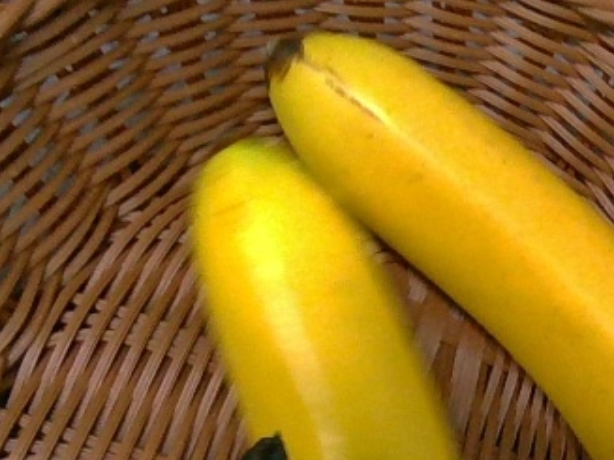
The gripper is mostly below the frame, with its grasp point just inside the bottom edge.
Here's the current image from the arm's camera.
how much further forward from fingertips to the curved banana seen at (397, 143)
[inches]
3.8 in
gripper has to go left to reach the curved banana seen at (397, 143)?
yes
